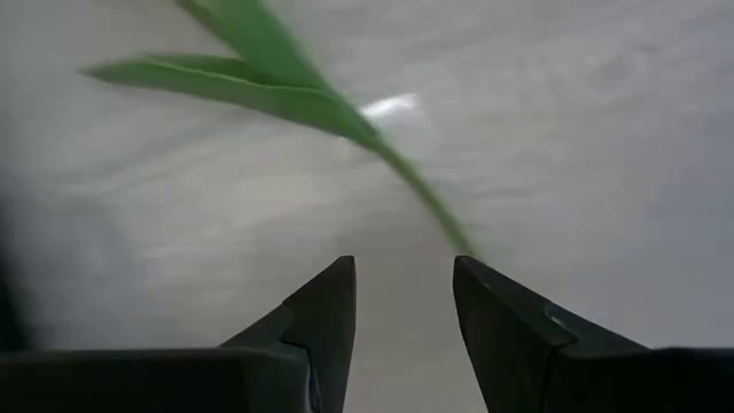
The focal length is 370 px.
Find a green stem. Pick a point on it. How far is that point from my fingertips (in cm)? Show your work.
Where the fingertips would meet: pixel (405, 275), depth: about 11.0 cm
Green stem: pixel (401, 165), depth: about 14.7 cm
Ahead = object depth - fingertip depth = 14.7 - 11.0 = 3.7 cm
Right of the fingertips: about 0.2 cm
Down from the fingertips: about -3.7 cm
Straight-line distance = sqrt(ahead^2 + right^2 + down^2) = sqrt(3.7^2 + 0.2^2 + (-3.7)^2) = 5.2 cm
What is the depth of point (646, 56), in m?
0.145
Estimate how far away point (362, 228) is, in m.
0.148
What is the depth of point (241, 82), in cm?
14.4
